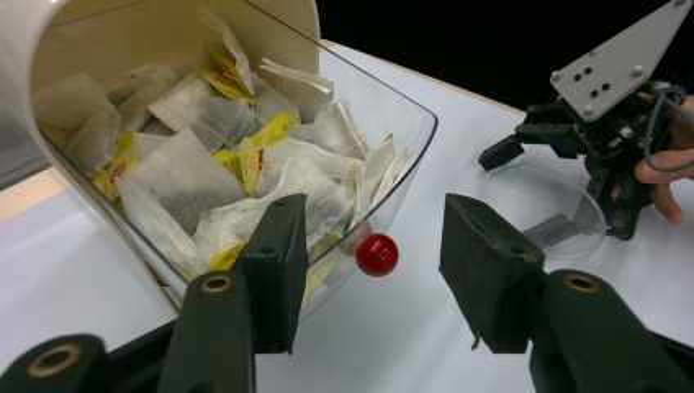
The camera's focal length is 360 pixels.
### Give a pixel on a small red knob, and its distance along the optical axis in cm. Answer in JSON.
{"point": [377, 254], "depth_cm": 13.8}

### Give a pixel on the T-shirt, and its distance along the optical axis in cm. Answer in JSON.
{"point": null, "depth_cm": null}

